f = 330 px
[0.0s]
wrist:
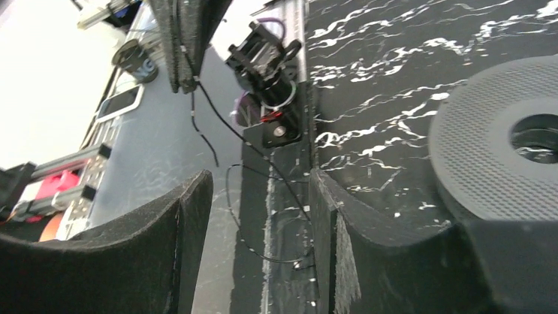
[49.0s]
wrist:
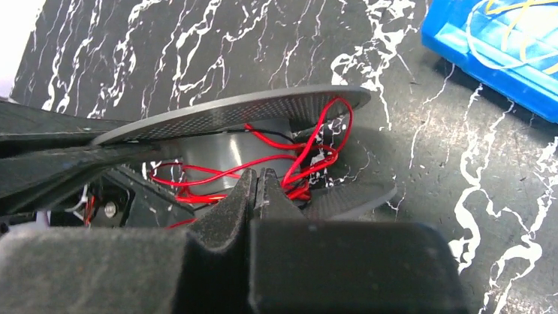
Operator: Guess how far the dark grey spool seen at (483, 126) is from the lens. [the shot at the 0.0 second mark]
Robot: Close to 331mm.
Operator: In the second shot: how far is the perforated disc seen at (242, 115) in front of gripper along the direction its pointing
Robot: Around 40mm forward.
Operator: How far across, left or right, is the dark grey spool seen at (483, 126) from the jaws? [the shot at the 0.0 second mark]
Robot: Roughly 222mm right.
